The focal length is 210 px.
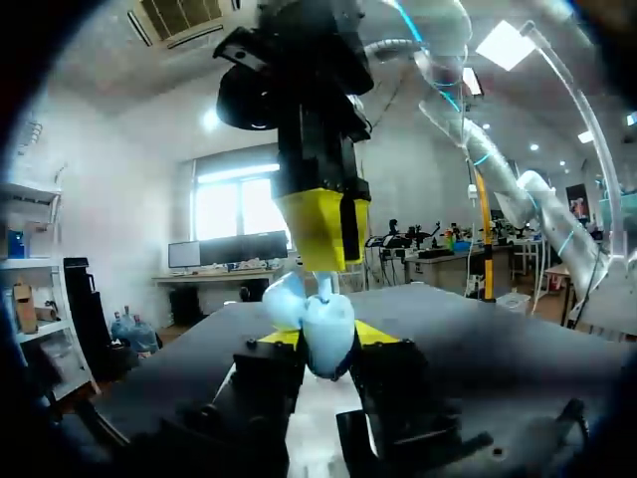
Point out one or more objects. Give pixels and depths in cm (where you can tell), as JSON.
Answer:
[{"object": "light-blue earbud", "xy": [325, 283]}, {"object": "case", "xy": [323, 330], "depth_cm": 9.7}]

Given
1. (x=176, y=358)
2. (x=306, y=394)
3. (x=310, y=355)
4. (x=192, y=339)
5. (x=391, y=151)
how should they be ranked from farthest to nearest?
(x=391, y=151), (x=192, y=339), (x=176, y=358), (x=306, y=394), (x=310, y=355)

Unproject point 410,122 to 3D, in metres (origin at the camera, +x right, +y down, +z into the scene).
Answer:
(1.335, -1.944, 2.790)

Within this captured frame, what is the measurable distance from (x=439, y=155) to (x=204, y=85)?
3.383 meters

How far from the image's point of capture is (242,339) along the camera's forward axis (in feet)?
1.146

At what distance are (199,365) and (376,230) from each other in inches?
108.60

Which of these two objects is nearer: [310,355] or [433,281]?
[310,355]

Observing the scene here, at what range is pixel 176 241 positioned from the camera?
2.582m

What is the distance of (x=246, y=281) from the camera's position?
7.106 ft

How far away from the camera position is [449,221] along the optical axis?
2.833 metres

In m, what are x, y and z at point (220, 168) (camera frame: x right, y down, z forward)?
(-1.641, -1.141, 2.760)

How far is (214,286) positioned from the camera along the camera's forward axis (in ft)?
8.179

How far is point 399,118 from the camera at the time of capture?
8.555 feet

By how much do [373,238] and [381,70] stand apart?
1847mm

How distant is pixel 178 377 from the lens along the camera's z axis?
188mm

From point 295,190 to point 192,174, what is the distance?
3.557 m

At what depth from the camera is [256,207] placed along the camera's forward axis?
9.411ft

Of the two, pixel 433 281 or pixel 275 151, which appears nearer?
pixel 433 281
